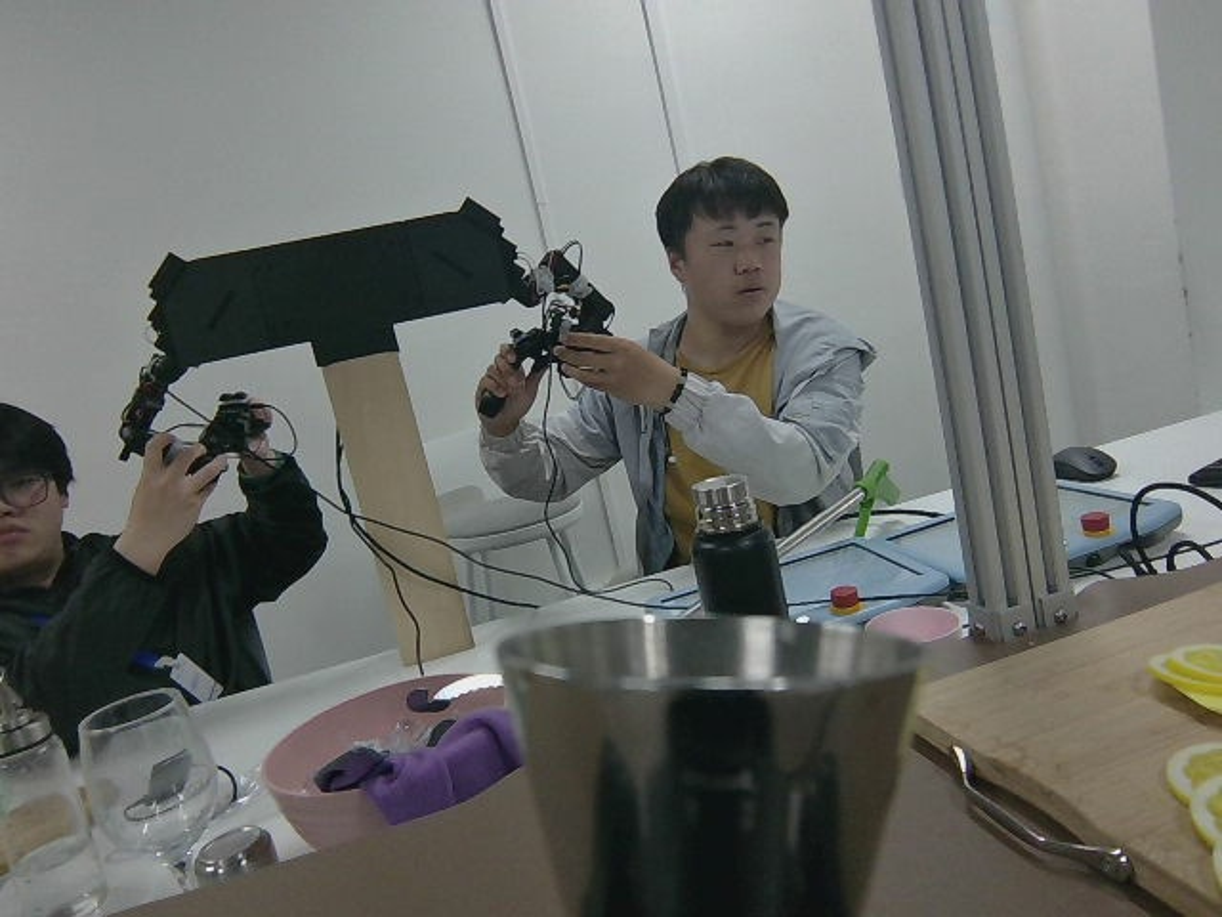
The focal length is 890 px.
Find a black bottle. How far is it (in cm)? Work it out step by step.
Pixel: (736, 562)
Endpoints: (692, 558), (774, 542)
Size in pixels = √((774 - 692)² + (558 - 542)²) = 84 px
Actual size ≈ 6.8 cm
Depth = focal length × actual size / size in pixels = 890 × 6.8 / 84 = 72.0 cm
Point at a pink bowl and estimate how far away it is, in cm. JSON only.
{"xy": [329, 820], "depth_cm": 62.1}
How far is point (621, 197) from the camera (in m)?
2.445
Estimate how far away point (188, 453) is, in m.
1.104
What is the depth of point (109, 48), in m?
2.086
